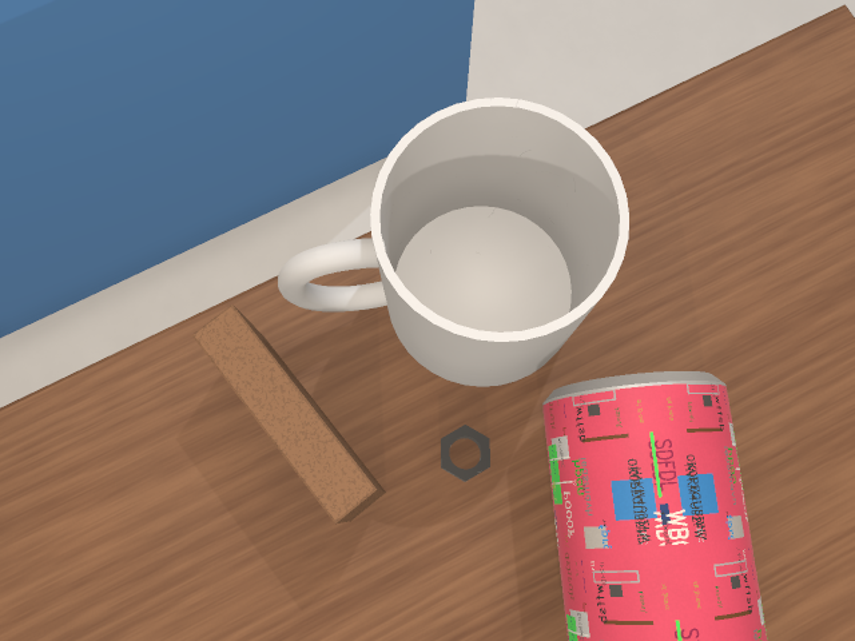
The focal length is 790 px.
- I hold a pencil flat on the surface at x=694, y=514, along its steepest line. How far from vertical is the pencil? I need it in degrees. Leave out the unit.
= 80
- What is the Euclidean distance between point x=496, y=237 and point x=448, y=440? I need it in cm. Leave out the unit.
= 8.9
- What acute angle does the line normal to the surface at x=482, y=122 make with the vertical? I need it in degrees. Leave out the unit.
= 90
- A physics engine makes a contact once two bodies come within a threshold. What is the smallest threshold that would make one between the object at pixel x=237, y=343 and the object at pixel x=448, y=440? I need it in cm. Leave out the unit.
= 2.4
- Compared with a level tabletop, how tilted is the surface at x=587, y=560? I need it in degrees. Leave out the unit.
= 55
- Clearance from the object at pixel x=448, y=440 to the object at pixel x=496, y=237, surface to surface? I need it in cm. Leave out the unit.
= 1.7
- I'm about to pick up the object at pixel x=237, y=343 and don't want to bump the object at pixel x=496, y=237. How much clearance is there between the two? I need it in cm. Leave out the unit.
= 1.6
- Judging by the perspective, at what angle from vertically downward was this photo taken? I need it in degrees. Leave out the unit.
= 13
